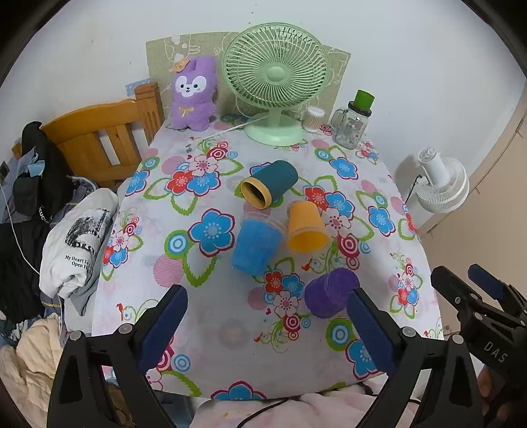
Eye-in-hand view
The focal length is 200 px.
Which direction should the purple plush toy be pushed, away from the camera or toward the camera, so it ends up the same distance from the lens as the purple cup at (326, 293)?
Answer:
toward the camera
If the purple plush toy were packed so it is in the same image column as the green fan, would that mean pushing it right?
Answer:
yes
Would the left-right distance between the purple cup at (326, 293) and the purple plush toy start shrinking if the purple cup at (326, 293) rolled toward the right of the picture?
Answer:
no
Suppose someone insists the purple cup at (326, 293) is not farther from the camera than the purple plush toy. Are they wrong or right?
Answer:
right
